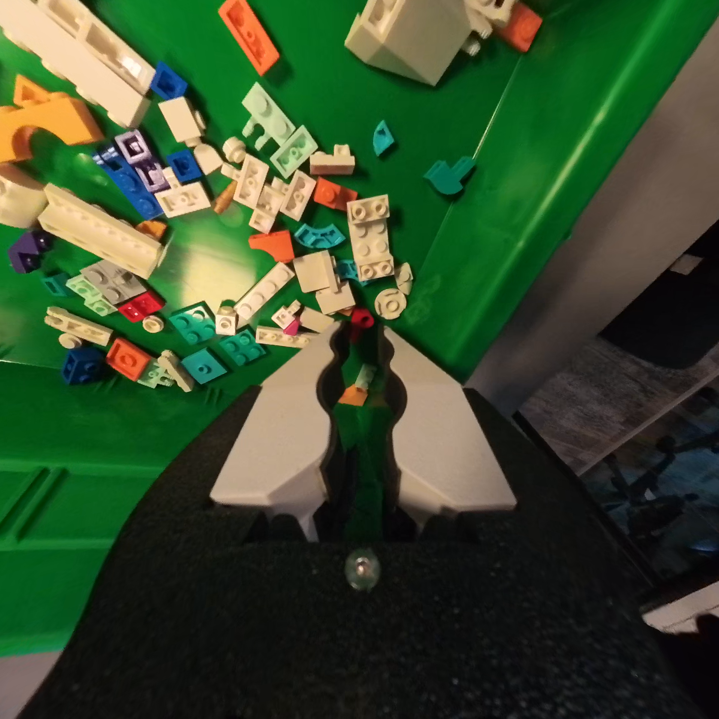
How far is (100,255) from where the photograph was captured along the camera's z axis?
0.365 feet

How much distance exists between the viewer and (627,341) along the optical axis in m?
0.36

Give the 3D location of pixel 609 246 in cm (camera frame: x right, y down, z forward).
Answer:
(13.3, -6.0, 16.0)

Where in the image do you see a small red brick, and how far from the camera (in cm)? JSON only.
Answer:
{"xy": [362, 318], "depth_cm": 15.5}

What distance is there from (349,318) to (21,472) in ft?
0.47

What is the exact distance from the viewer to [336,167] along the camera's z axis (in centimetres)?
11.2

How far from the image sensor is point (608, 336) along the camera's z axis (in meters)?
0.37

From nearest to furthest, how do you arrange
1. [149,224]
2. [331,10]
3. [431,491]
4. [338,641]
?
[338,641] < [431,491] < [331,10] < [149,224]

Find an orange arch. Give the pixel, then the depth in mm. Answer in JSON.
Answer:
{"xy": [43, 124], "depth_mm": 90}

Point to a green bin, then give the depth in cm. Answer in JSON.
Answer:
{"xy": [517, 187], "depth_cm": 10.2}

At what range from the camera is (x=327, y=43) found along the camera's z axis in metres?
0.10

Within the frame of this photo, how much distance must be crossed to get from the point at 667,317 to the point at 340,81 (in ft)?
1.36

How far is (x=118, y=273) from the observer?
0.397ft

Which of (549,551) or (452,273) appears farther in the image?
(452,273)

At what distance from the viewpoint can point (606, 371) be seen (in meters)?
1.50

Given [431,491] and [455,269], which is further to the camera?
[455,269]

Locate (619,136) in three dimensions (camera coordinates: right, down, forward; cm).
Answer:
(7.2, -6.2, 8.3)

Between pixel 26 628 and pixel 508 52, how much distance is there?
0.780 feet

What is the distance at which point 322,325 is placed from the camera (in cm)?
15.1

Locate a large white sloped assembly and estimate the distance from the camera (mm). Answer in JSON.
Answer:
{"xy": [408, 35], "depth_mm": 90}

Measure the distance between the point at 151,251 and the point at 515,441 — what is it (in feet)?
0.45
